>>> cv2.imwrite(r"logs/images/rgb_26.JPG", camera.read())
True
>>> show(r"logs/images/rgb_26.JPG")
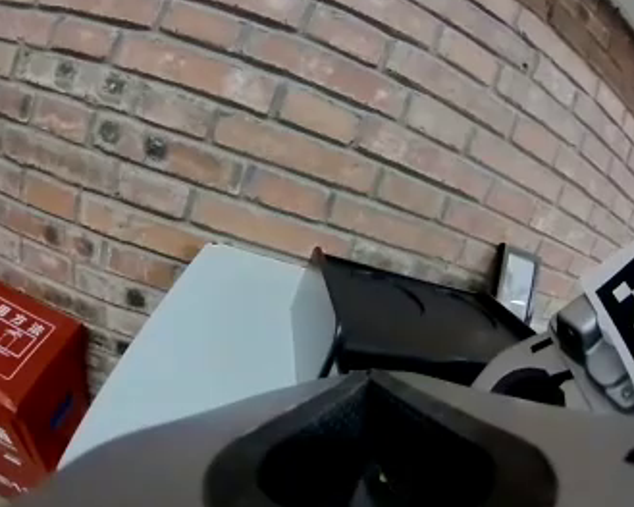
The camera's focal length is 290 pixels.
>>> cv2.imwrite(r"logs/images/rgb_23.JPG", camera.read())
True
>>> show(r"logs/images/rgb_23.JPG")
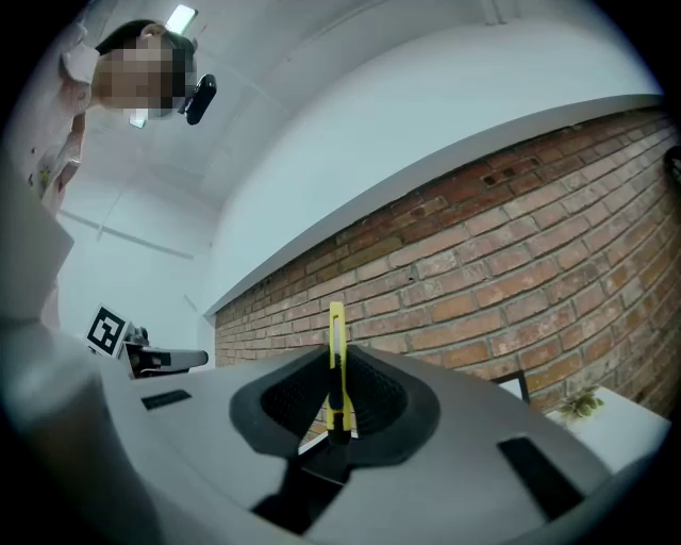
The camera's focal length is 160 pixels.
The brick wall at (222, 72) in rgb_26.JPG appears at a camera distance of 13.1 in.
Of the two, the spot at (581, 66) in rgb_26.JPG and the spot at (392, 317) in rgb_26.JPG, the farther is the spot at (581, 66) in rgb_26.JPG.
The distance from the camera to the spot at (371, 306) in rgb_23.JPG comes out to 18.8 in.
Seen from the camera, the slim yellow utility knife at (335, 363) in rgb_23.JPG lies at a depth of 4.1 in.
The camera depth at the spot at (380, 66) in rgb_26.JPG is 13.4 in.
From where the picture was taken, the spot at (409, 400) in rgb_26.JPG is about 3.4 in away.
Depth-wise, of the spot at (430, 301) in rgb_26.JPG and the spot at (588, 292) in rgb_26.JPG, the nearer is the spot at (588, 292) in rgb_26.JPG.
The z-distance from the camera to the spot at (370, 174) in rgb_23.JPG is 16.6 in.
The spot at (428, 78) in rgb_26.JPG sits 13.7 in from the camera.
